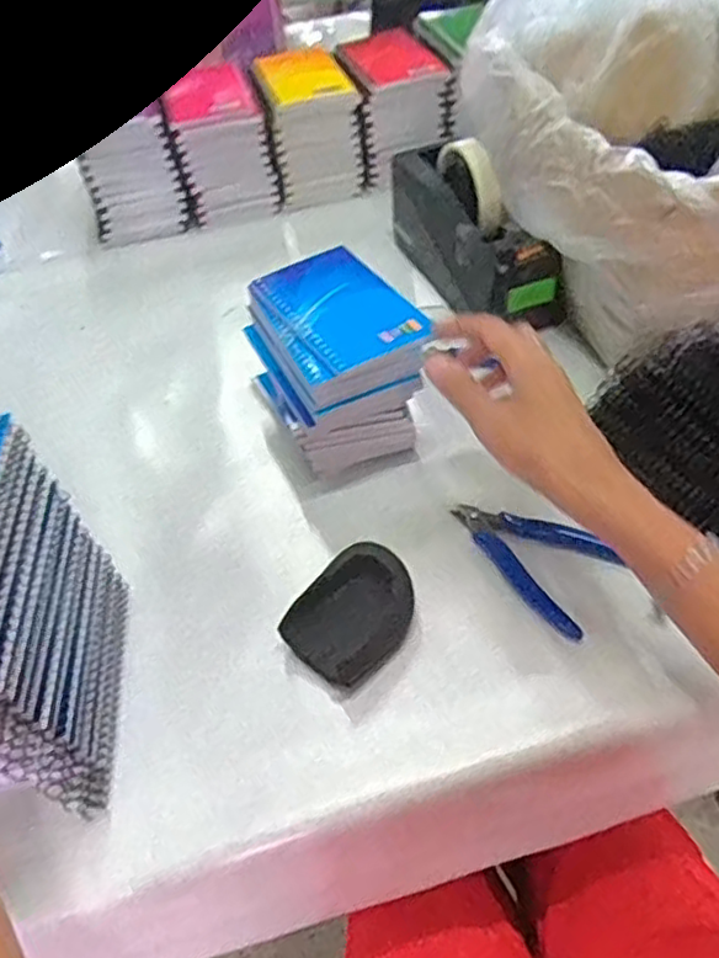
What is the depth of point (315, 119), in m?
0.763
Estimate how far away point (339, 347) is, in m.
0.503
